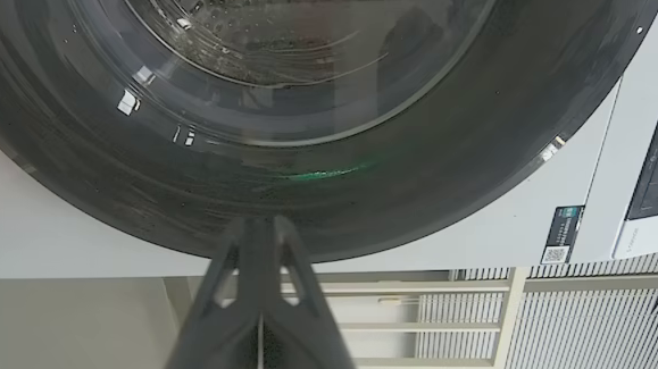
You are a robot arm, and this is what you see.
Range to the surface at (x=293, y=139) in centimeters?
47 cm
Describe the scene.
A white front-loading machine with a large, round, dark glass door fills most of the view, which appears turned on its side. A dark gripper reaches in from the bottom edge, and a pale barred frame and ribbed panels are visible beyond the machine. The glossy door shows several reflections, including a green streak.
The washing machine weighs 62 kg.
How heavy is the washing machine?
62 kg
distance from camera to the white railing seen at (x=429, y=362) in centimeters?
199 cm
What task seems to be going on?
Operating a washing machine, perhaps its door
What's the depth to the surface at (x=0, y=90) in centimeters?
37 cm
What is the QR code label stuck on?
The white front of the washing machine
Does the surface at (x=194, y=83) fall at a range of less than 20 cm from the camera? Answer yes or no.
No
